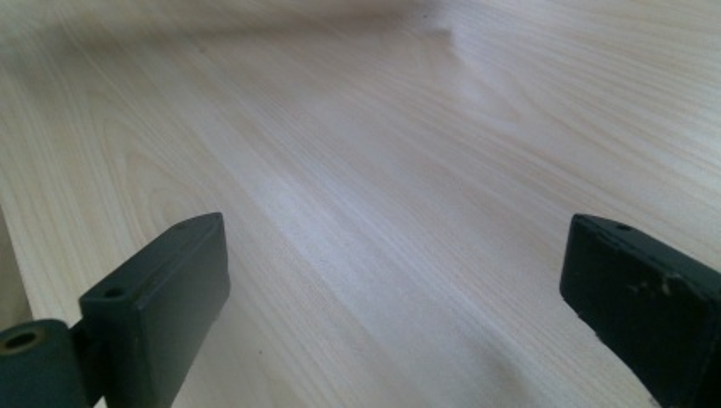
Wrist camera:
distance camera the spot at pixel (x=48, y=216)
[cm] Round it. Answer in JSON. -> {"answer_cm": 20}
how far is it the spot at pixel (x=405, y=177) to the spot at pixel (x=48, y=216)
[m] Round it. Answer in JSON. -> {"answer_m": 0.19}
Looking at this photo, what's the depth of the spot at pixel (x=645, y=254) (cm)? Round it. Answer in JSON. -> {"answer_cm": 7}
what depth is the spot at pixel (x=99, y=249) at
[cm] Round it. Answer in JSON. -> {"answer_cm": 18}
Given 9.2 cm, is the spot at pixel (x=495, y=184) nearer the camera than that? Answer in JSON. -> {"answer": false}
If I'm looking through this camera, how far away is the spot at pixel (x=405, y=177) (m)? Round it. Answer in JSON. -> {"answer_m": 0.19}
